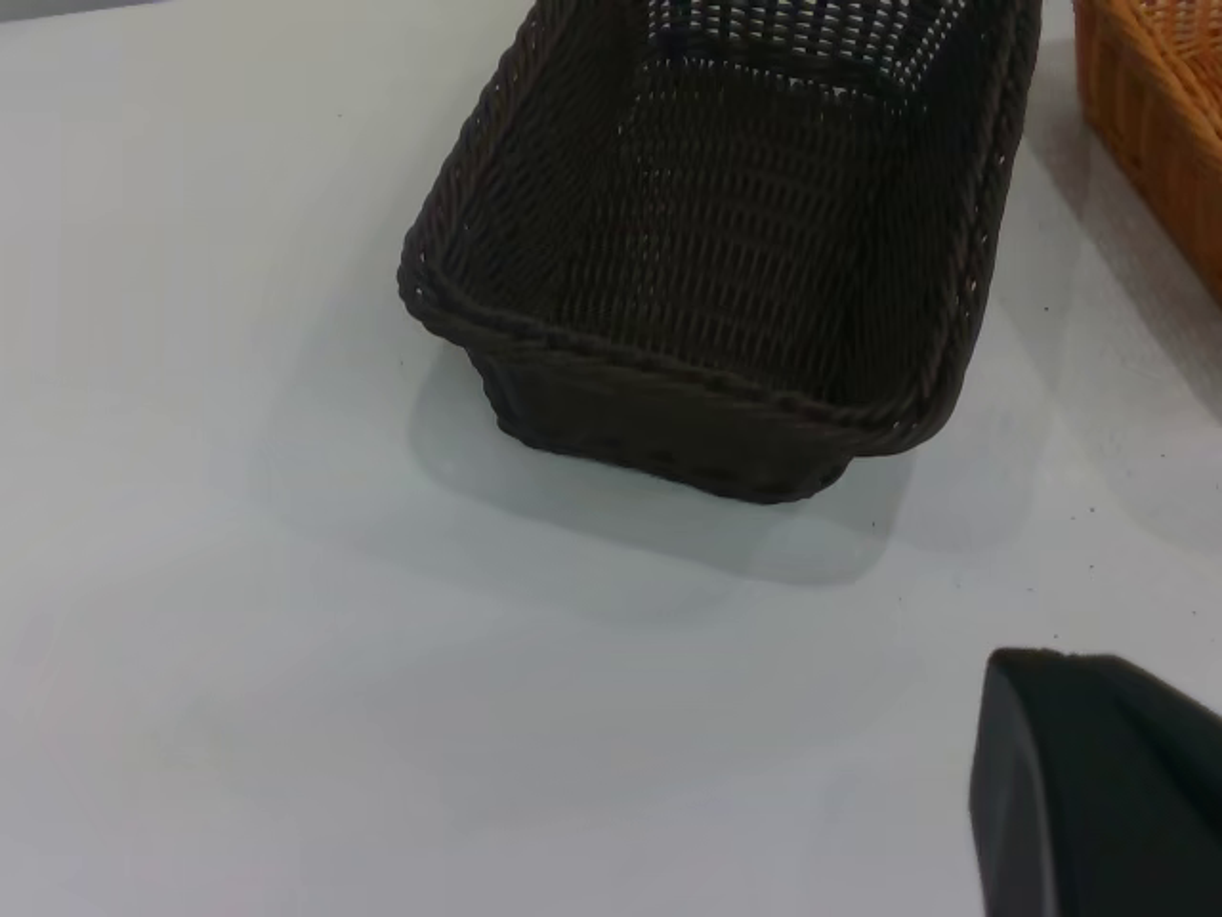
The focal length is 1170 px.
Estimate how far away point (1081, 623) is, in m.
0.449
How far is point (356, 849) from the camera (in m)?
0.394
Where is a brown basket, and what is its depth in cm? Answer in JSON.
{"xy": [1148, 52], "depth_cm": 49.6}
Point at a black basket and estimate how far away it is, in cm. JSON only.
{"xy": [701, 243], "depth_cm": 53.9}
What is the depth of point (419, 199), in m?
0.565
